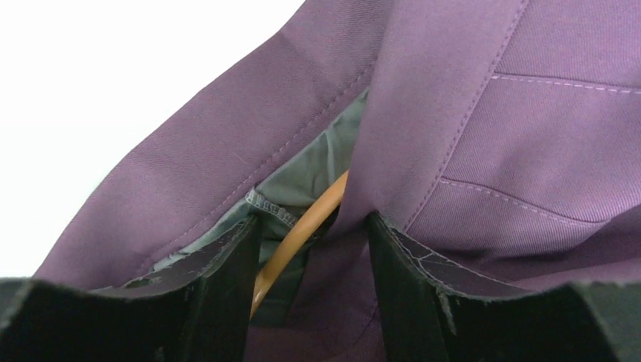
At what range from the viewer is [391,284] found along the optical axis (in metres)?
0.105

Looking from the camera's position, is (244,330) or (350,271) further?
(350,271)

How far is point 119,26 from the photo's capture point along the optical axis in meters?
0.138

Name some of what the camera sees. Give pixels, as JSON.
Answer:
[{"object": "thin orange hanger rod", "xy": [300, 235]}]

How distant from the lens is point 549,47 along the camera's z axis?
10.8cm

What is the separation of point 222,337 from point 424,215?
0.280 ft

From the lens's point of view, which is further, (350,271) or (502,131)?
(350,271)

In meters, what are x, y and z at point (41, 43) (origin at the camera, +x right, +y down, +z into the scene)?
(-0.119, -0.059, 0.139)

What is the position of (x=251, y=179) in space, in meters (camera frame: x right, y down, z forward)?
(-0.028, 0.000, 0.136)

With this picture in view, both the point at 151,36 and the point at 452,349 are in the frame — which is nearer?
the point at 452,349

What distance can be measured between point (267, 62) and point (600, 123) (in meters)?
0.125

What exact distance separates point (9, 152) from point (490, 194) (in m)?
0.210

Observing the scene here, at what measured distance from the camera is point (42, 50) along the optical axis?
0.140 m

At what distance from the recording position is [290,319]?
15.6 cm

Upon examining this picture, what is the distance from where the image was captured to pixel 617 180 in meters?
0.115

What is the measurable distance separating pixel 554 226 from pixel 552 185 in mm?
16

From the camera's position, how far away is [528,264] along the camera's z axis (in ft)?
0.456

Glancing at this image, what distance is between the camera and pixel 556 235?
12.7 centimetres
